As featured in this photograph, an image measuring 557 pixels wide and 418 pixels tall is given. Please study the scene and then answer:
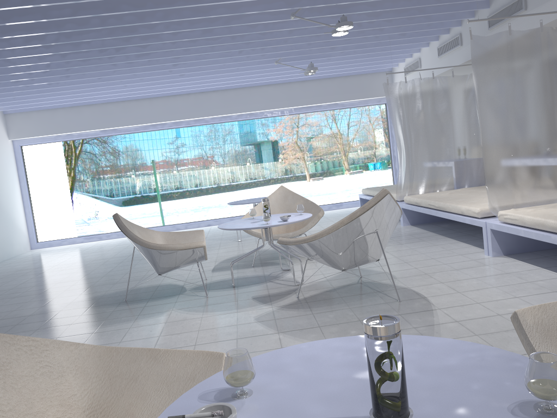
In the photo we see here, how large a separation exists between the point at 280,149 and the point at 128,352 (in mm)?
9372

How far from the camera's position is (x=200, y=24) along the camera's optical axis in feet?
16.0

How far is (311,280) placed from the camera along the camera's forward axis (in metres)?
4.06

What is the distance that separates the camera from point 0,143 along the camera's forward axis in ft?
26.9

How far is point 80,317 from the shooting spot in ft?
12.4

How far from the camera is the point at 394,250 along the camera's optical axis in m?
4.87

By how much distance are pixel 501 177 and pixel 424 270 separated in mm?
1057

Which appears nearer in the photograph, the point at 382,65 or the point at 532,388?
the point at 532,388

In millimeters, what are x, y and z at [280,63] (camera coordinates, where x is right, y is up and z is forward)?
(27, 2075, 6878)

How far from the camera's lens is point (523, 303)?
9.46 ft

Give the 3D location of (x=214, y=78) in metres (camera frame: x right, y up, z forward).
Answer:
(-1.02, 2.07, 7.67)

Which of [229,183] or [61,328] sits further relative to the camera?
[229,183]

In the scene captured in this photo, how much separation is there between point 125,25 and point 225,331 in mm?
3099

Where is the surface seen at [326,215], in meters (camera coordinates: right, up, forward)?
(0.84, -0.12, 8.47)

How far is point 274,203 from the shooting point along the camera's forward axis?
17.7ft

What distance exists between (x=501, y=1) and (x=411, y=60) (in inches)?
108

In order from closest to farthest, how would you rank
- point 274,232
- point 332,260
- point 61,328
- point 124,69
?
point 332,260 → point 61,328 → point 274,232 → point 124,69

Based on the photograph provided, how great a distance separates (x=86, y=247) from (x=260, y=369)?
7.78 meters

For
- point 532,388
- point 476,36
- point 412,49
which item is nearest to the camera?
point 532,388

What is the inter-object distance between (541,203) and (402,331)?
230 cm

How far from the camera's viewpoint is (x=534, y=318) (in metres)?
1.46

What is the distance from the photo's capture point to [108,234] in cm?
893

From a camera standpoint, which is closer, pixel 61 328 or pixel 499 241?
pixel 61 328
